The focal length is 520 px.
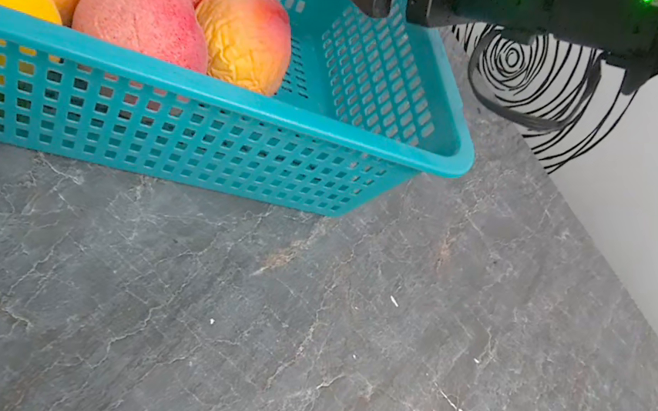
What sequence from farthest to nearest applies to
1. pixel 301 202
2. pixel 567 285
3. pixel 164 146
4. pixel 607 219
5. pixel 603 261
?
pixel 607 219 → pixel 603 261 → pixel 567 285 → pixel 301 202 → pixel 164 146

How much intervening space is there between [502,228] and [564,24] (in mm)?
268

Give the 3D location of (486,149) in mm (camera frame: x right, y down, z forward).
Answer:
(173, -53, 577)

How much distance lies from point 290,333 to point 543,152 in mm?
501

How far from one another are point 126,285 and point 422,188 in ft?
0.925

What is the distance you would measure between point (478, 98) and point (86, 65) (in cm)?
47.9

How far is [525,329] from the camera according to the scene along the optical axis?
17.60 inches

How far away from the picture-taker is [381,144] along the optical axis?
0.942ft

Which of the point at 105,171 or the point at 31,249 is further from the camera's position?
the point at 105,171

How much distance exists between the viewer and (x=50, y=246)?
27.5 centimetres

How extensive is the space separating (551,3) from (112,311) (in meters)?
0.268

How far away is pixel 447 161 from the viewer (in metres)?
0.314

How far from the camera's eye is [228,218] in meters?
0.344

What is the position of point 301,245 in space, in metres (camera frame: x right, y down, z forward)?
(-0.019, 0.029, 0.365)

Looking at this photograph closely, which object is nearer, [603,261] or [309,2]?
[309,2]

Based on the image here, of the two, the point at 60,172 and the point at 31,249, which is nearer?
the point at 31,249

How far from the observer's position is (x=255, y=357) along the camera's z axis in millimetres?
298

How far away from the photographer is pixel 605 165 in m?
0.637

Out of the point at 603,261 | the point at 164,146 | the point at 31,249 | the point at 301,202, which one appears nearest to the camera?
the point at 31,249

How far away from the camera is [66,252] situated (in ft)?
0.909

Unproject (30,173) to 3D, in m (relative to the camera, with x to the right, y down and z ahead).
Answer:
(-0.163, -0.014, 0.293)

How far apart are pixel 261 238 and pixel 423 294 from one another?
0.138 meters

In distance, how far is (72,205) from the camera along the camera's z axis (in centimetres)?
29.4
